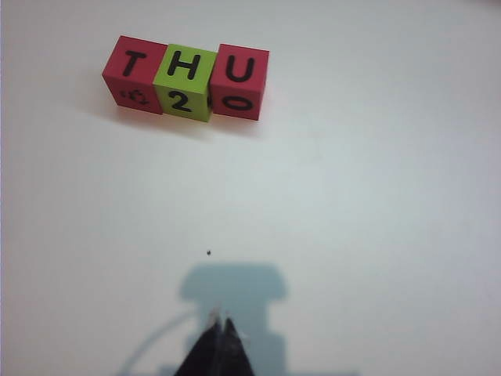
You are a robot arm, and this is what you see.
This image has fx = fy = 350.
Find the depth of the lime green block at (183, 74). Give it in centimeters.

around 34.0 cm

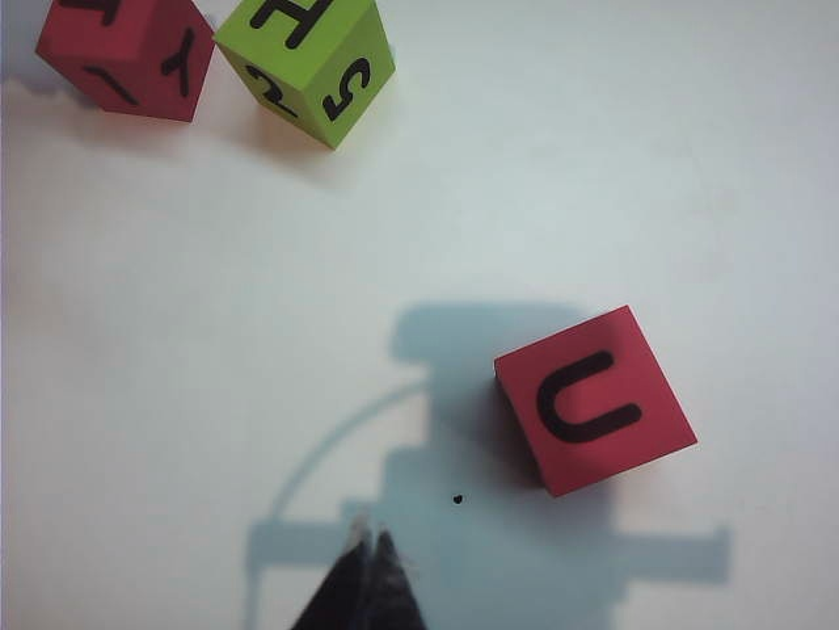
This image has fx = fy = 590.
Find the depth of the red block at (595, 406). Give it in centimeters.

around 19.8 cm

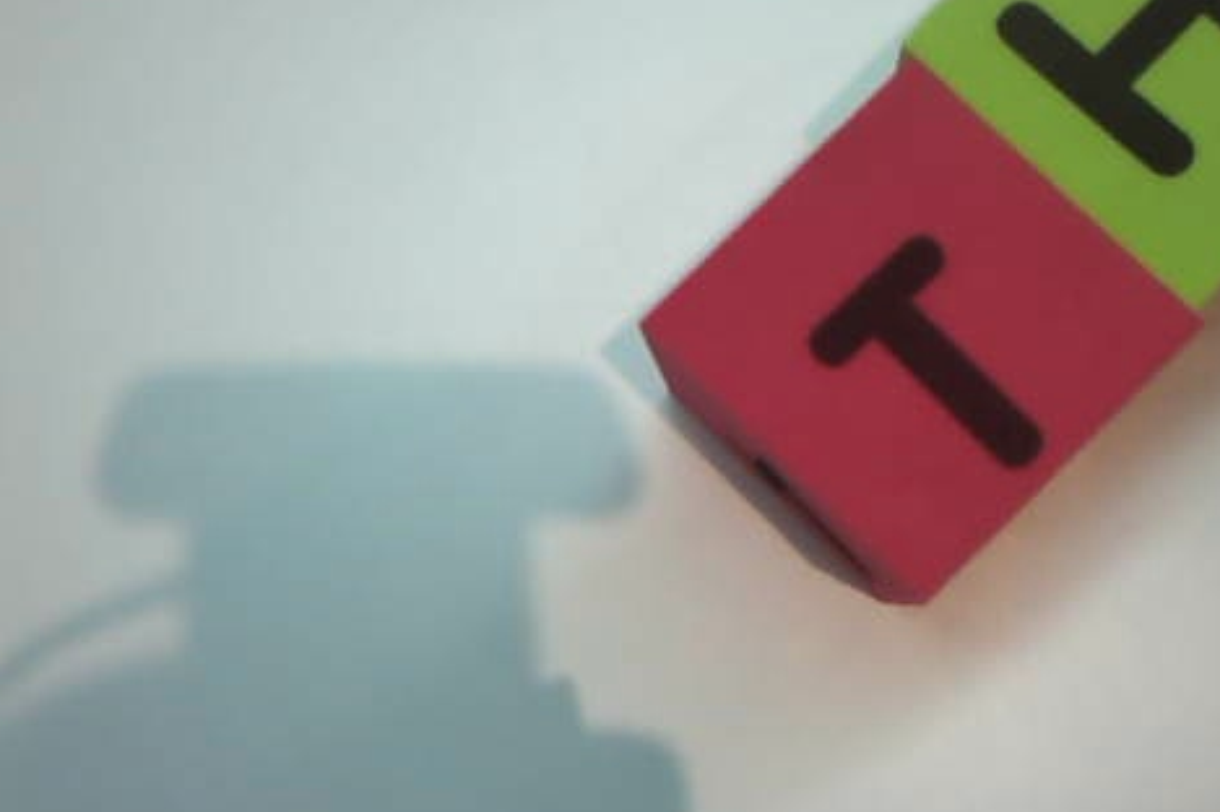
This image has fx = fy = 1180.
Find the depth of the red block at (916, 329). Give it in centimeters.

around 14.4 cm

